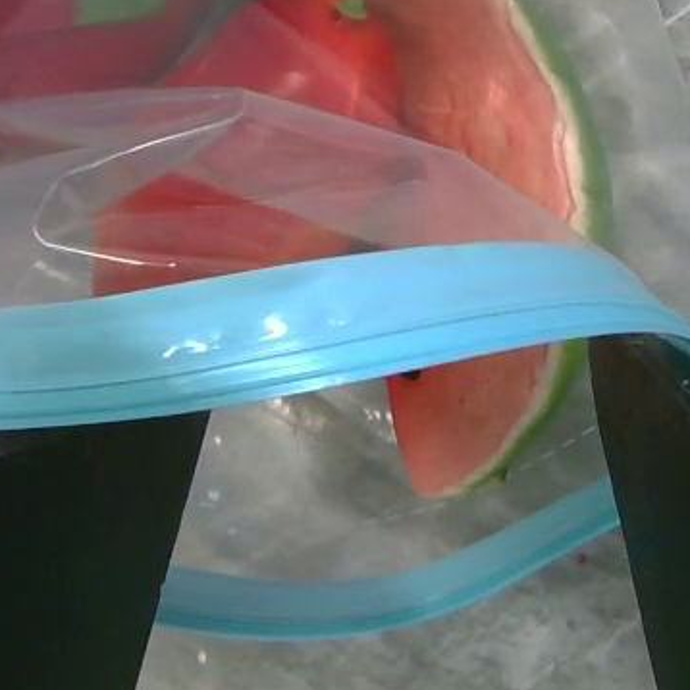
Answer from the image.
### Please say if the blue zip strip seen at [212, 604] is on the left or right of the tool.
left

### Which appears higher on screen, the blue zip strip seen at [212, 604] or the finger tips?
the finger tips

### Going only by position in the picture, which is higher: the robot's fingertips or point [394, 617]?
the robot's fingertips

